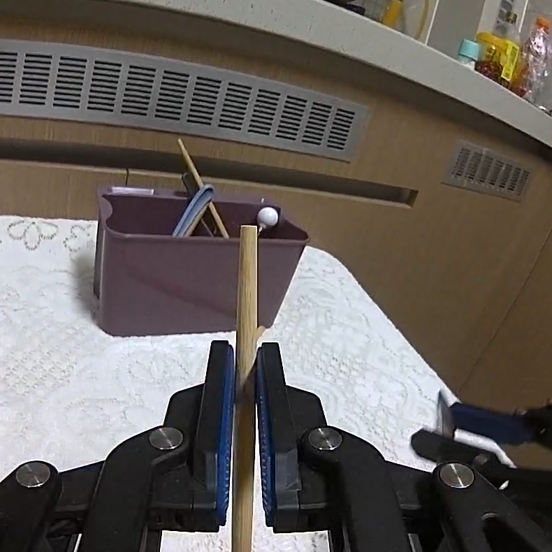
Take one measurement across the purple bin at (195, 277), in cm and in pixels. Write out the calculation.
Physical span ≈ 13.0 cm
Opposite edges: (200, 192), (201, 333)
Span in the image = √((201 − 200)² + (333 − 192)²) = 141 px
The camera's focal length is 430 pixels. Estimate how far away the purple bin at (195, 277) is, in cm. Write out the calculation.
Distance = focal length × physical span / span in the image = 430 × 13.0 / 141 = 39.6 cm
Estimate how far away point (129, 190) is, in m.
0.389
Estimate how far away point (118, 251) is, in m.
0.324
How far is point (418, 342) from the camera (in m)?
0.859
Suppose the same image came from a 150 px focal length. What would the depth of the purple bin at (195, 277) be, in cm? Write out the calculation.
Distance = focal length × physical span / span in the image = 150 × 13.0 / 141 = 13.8 cm
